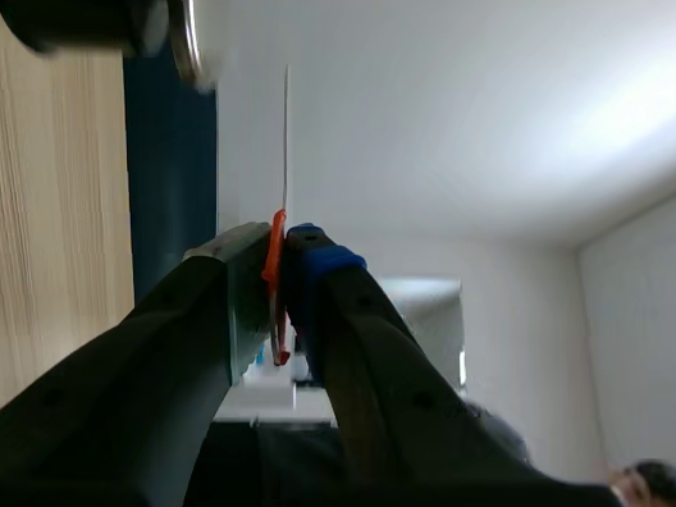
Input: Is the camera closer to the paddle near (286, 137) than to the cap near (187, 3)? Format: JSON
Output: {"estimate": false}
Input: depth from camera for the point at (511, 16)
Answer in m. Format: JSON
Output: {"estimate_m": 1.246}
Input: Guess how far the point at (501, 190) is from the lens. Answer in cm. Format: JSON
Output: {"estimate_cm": 224.7}
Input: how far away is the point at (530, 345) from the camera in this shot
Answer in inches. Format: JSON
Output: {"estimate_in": 109.2}
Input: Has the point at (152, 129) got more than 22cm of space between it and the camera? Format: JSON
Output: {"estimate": true}
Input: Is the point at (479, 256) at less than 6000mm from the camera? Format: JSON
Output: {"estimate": true}
